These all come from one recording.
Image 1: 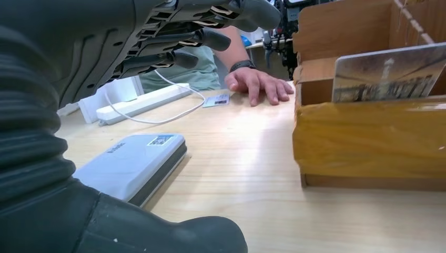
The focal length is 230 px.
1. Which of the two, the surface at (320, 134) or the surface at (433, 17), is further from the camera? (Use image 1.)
The farther one is the surface at (433, 17).
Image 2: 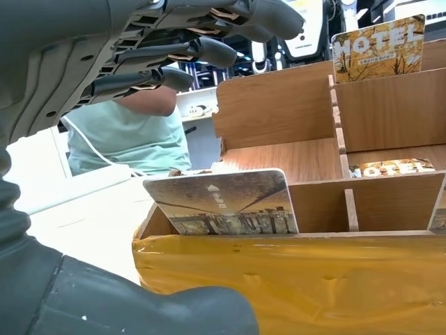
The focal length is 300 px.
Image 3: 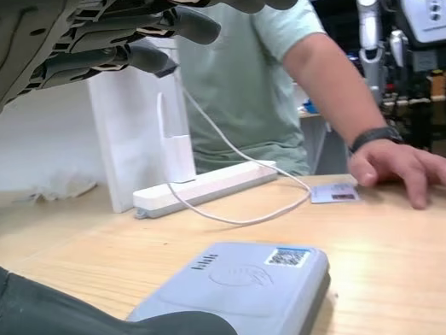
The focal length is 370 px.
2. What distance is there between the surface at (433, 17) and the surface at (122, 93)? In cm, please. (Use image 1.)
Roughly 52.9 centimetres in a straight line.
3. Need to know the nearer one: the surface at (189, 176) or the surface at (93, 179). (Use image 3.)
It's the surface at (189, 176).
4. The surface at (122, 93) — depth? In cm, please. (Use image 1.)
Roughly 52.1 centimetres.
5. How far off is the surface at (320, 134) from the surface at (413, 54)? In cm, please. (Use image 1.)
Estimated: 6.9 centimetres.
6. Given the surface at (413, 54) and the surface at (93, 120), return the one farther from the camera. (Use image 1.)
Probably the surface at (93, 120).
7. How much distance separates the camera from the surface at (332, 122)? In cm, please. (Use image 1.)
Depth: 15.6 centimetres.
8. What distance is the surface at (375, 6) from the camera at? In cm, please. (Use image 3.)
Roughly 210.6 centimetres.
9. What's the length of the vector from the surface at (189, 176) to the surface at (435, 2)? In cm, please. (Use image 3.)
Roughly 190.6 centimetres in a straight line.
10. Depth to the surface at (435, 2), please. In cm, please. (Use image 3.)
Its depth is about 185.3 centimetres.
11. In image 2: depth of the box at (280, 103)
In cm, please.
It's 25.1 centimetres away.
